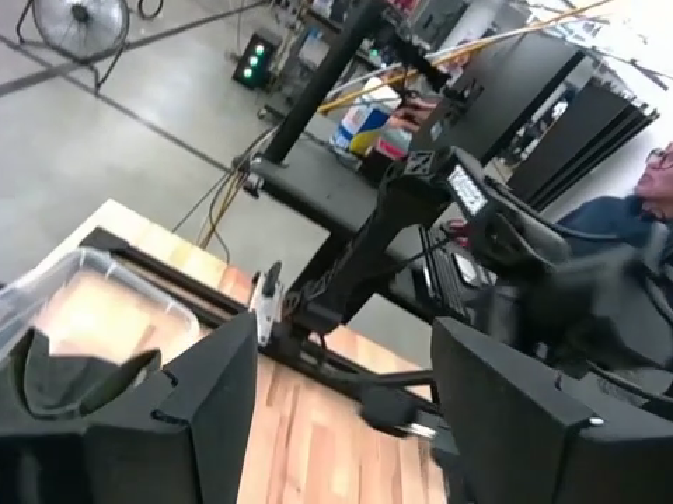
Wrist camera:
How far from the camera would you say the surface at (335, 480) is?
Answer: Approx. 681 mm
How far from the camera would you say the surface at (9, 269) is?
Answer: Approx. 1582 mm
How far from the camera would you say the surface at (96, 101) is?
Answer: Approx. 2711 mm
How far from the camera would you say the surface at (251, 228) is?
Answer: Approx. 2658 mm
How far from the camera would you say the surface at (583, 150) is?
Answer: Approx. 3857 mm
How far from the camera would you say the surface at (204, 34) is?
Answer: Approx. 4712 mm
